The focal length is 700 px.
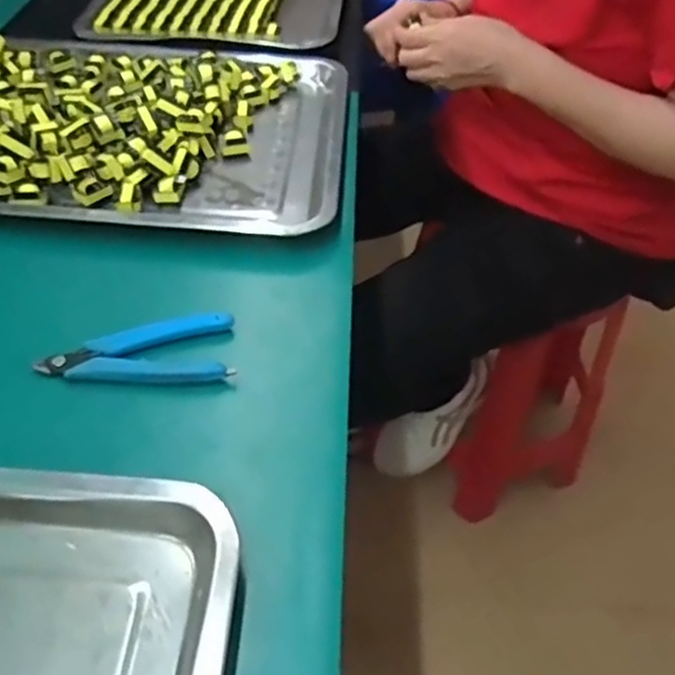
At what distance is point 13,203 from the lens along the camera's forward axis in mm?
510

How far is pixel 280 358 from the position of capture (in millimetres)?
433

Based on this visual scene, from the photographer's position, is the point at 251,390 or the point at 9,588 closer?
the point at 9,588

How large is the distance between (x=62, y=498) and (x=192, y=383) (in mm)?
103

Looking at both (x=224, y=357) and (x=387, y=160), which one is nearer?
(x=224, y=357)

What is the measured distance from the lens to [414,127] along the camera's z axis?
996 mm

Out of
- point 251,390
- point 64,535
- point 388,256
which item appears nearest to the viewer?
point 64,535

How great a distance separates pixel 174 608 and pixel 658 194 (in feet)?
2.318

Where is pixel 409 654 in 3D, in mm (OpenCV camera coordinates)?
(110, 489, 1137)

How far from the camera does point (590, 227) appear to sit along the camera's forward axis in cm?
83.2

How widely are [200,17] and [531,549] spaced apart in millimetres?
1131

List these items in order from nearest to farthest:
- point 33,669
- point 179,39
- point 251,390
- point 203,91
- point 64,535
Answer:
point 33,669 → point 64,535 → point 251,390 → point 203,91 → point 179,39

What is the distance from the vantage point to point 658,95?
68.0cm

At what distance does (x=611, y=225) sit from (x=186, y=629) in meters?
0.691

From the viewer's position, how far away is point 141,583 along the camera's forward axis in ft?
1.080

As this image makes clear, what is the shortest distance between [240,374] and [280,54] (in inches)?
16.31

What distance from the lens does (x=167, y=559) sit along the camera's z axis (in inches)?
13.15

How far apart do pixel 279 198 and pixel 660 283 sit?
0.553 metres

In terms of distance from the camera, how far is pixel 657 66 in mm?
661

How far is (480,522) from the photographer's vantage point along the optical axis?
135.8 cm

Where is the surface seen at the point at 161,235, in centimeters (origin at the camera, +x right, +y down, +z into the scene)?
(-12.8, -7.4, 49.9)

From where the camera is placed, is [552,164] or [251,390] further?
[552,164]

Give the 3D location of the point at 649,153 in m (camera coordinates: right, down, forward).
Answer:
(0.313, -0.186, 0.703)
